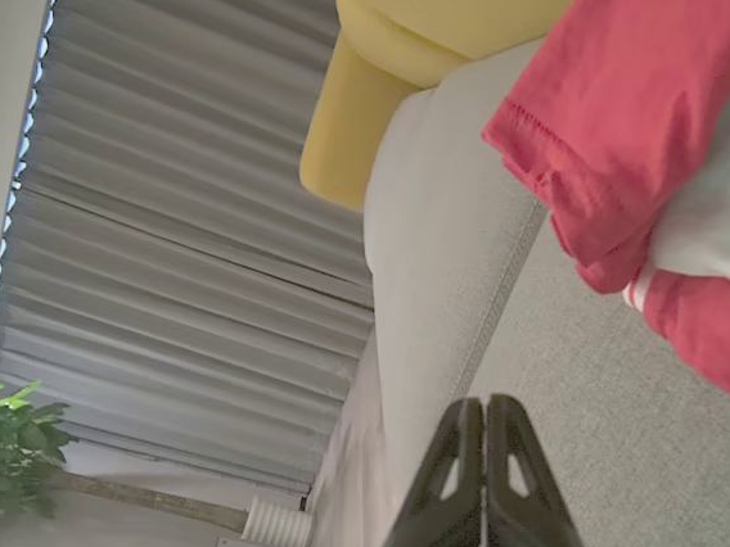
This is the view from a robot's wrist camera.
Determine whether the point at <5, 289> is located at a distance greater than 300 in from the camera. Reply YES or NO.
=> NO
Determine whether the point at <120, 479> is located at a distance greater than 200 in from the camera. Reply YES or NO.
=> NO
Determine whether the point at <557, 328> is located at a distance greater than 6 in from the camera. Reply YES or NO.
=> YES
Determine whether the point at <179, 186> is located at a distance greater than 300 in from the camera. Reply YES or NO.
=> NO
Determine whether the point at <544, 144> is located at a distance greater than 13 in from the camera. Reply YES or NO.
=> NO
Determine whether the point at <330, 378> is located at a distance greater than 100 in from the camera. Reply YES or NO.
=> YES
